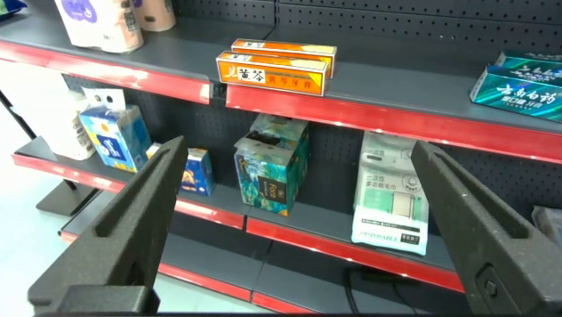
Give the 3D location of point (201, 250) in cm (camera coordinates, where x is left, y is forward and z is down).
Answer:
(29.0, 105.6, 33.6)

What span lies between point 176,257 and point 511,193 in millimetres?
1077

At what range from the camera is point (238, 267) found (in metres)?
1.01

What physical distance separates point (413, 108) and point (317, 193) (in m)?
0.44

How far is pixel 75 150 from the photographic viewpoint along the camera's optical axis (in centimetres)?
88.5

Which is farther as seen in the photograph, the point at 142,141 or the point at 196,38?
the point at 142,141

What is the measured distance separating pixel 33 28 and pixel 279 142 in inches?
24.44

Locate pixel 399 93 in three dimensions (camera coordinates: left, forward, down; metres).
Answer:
(-0.193, 0.476, -0.106)

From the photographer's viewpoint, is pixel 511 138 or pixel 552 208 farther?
pixel 552 208

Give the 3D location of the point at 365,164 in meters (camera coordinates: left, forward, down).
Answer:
(-0.218, 0.759, 0.016)

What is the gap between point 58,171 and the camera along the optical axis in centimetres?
89.8

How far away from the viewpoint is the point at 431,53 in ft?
1.95

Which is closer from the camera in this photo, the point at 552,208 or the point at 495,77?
the point at 495,77

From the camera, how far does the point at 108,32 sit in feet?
1.81

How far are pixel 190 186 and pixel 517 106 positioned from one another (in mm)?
718

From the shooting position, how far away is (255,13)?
0.70 meters

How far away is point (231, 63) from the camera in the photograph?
481 millimetres

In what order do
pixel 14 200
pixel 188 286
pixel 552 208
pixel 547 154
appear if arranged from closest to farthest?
pixel 547 154, pixel 552 208, pixel 188 286, pixel 14 200

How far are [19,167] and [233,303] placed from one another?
1408 mm

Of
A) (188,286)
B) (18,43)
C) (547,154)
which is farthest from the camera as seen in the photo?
(188,286)

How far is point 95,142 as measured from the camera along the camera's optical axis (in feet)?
2.69

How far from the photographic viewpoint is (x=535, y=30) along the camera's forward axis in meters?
0.58

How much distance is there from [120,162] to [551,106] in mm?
956
